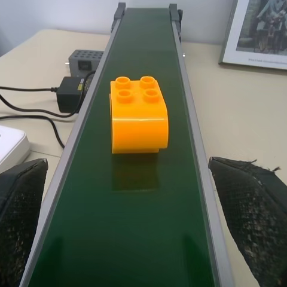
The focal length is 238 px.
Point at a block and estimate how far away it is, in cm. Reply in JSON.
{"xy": [138, 115], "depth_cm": 13.6}
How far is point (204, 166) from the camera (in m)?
0.145
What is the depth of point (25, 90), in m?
0.368
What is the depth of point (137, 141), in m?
0.140
